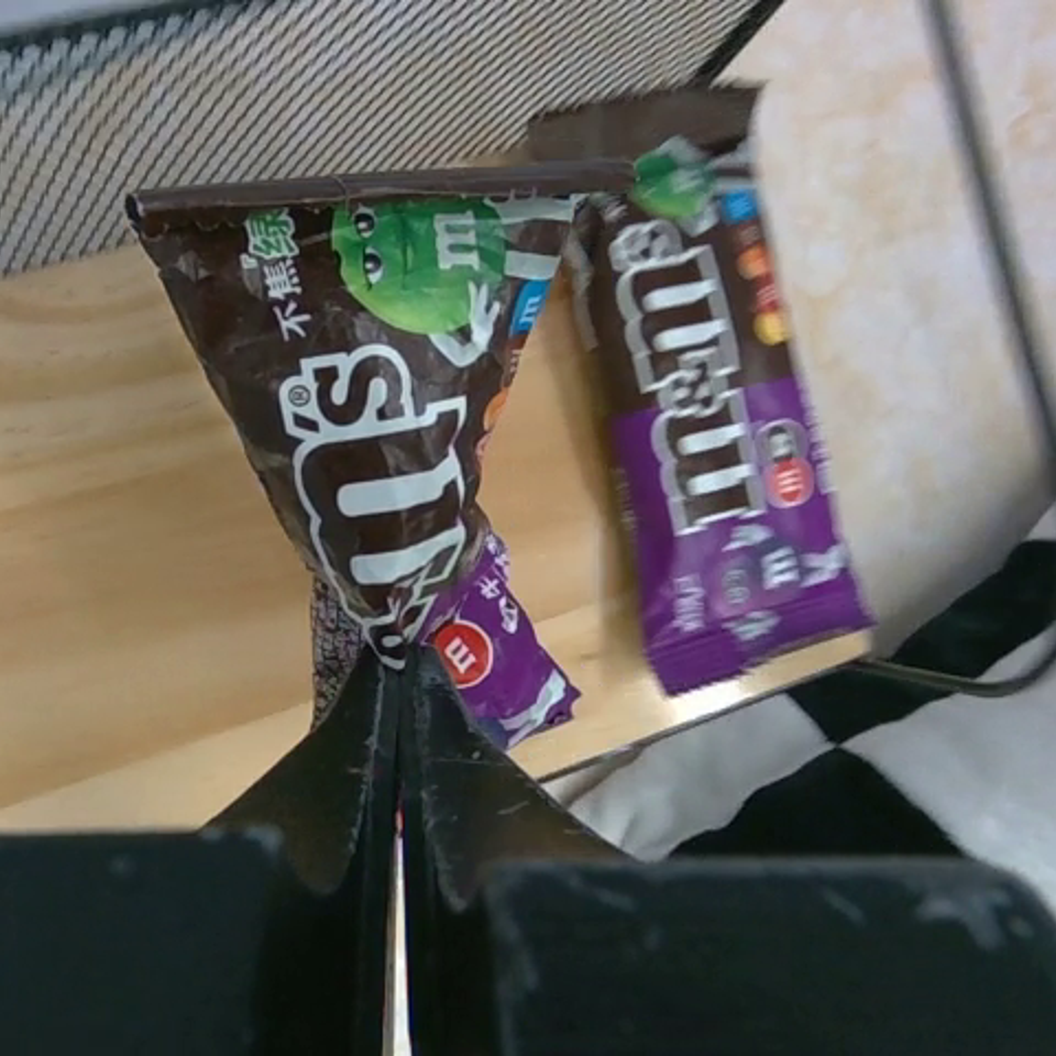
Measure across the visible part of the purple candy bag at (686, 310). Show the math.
Actual size ≈ 13.5 cm
Edges: (639, 99), (766, 659)
Apparent size = sqrt((766 - 639)^2 + (659 - 99)^2) = 574 px
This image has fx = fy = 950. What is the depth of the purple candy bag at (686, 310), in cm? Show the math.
Depth = focal length * actual size / apparent size = 950 * 13.5 / 574 = 22.3 cm
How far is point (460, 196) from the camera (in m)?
0.105
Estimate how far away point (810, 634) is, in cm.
22.8
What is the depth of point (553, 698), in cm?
17.1
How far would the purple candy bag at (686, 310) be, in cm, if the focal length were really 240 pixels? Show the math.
Depth = focal length * actual size / apparent size = 240 * 13.5 / 574 = 5.6 cm
